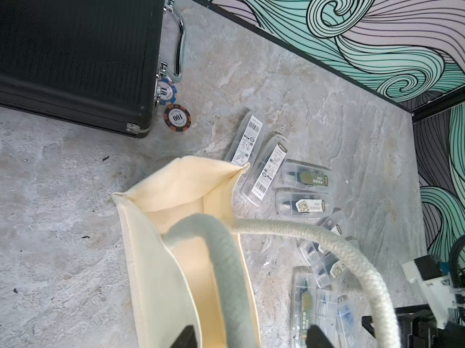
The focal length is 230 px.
In the frame, the black case seen at (59,56) relative to the poker chip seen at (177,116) is on the left.
the poker chip is the destination; in depth from the camera, the black case seen at (59,56) goes farther
